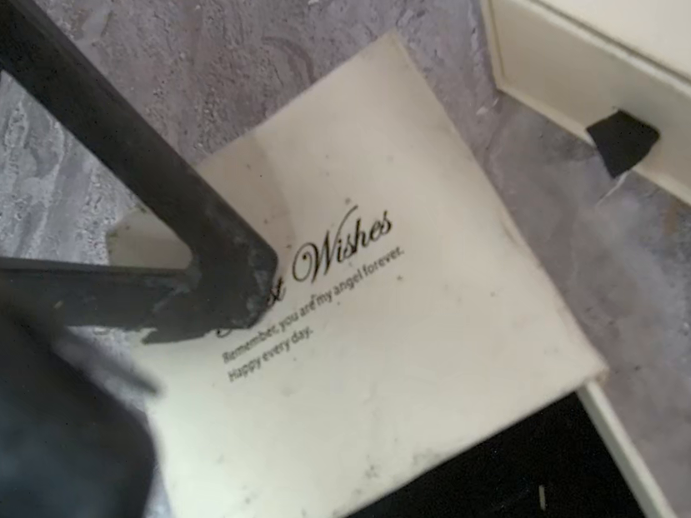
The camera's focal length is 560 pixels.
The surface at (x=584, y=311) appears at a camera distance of 12 cm.
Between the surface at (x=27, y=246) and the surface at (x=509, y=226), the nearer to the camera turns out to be the surface at (x=509, y=226).
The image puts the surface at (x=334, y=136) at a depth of 12 cm.
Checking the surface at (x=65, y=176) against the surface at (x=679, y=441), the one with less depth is the surface at (x=679, y=441).
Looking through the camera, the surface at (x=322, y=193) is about 11 cm away.
